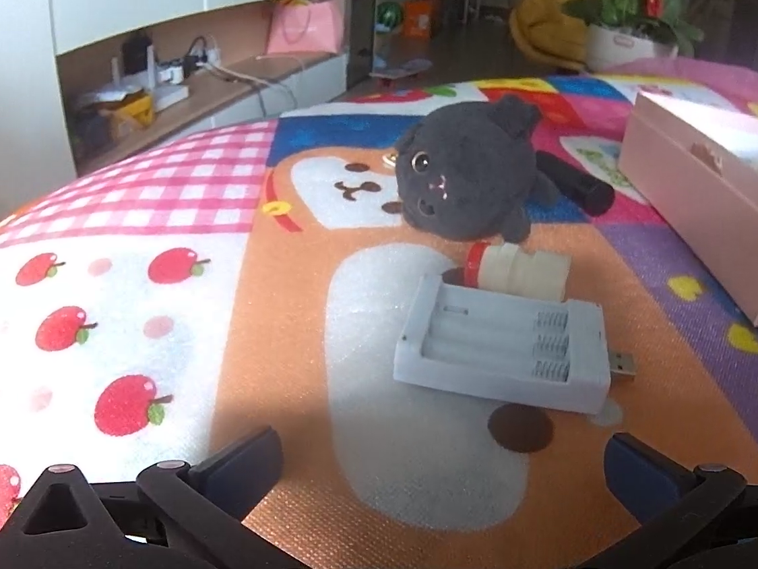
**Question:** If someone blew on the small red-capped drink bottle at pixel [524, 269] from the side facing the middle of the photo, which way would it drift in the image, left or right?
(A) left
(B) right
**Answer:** B

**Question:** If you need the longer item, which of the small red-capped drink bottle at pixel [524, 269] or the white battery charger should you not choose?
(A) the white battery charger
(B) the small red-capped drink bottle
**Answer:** B

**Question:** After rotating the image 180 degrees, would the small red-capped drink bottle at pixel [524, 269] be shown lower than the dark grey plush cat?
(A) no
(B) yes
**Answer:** A

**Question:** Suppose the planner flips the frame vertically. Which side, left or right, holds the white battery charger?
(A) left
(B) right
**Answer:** B

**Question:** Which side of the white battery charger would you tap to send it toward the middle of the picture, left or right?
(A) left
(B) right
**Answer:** B

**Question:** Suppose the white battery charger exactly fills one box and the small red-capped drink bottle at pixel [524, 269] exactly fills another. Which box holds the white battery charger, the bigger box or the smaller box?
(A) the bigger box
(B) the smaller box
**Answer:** A

